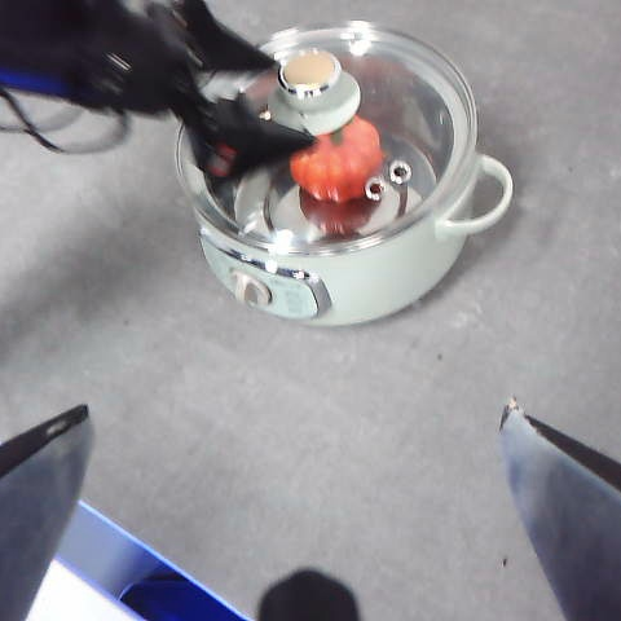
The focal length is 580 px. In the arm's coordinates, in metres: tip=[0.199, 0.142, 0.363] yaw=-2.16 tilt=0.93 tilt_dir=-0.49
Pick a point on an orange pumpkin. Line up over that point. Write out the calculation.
Orange pumpkin: at (333, 168)
Going straight down, the gripper lands at: (352, 591)
Gap right in the picture ≈ -0.001 m
Gap up in the picture ≈ 0.315 m
Picture right, in the arm's axes = (cos(yaw), sin(yaw)) = (cos(-2.16), sin(-2.16)) = (-0.556, -0.831)
Picture up, in the arm's axes = (-sin(yaw), cos(yaw)) = (0.831, -0.556)
Move = gap right × picture right + gap up × picture up = -0.001 × (-0.556, -0.831) + 0.315 × (0.831, -0.556) = (0.262, -0.174) m
New position = tip + move = (0.199, 0.142) + (0.262, -0.174) = (0.461, -0.032) m
Distance to move = √(0.262² + (-0.174)²) = 0.315 m
Lined up already (within 0.02 m)? 0.315 ≥ 0.02, so no
